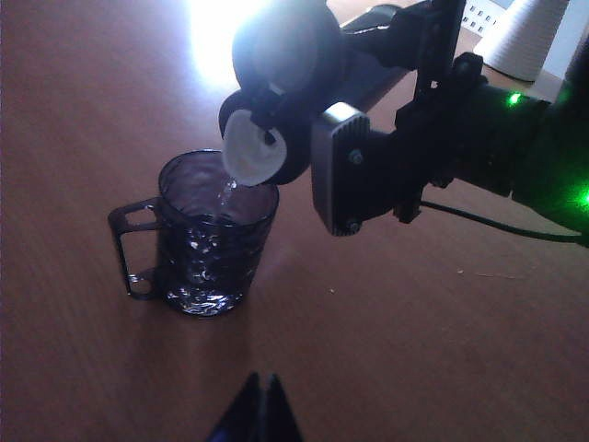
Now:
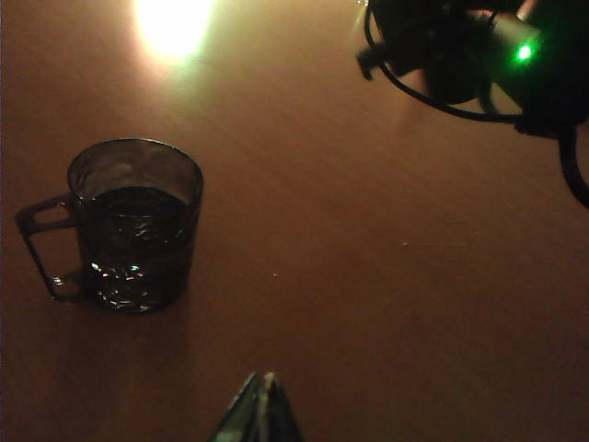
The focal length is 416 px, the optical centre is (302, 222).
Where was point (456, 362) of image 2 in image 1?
[510, 397]
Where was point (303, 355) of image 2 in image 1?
[355, 374]
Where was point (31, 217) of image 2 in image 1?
[122, 218]
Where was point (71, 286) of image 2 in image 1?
[145, 285]
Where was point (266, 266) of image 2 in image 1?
[322, 281]
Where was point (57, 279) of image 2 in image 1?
[133, 277]
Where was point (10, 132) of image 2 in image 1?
[95, 135]
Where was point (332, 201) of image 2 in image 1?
[388, 222]
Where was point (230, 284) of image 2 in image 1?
[288, 295]
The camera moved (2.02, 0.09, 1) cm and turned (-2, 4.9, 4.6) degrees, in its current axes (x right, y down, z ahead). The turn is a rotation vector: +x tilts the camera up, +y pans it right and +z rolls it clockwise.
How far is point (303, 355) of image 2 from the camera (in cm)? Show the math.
Match in image 1: (355, 374)
Lens distortion: small
Without the rotation = (355, 374) rotated by (2, -4.9, -4.6) degrees = (330, 353)
Disparity in x = 330 - 303 = 27 px
Pixels from centre = 330 - 302 = 28 px
Depth = (focal length * move right - pixels from centre * move ahead) / disparity = (416 * 2.02 - 28 * 1) / 27 = (840.32 - 28) / 27 = 812.32 / 27 = 30.1 cm
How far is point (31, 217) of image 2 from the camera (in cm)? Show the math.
Match in image 1: (122, 218)
Lens distortion: small
Without the rotation = (122, 218) rotated by (2, -4.9, -4.6) degrees = (78, 220)
Disparity in x = 78 - 31 = 47 px
Pixels from centre = 78 - 302 = -224 px
Depth = (focal length * move right - pixels from centre * move ahead) / disparity = (416 * 2.02 - (-224) * 1) / 47 = (840.32 - (-224)) / 47 = 1064.32 / 47 = 22.6 cm
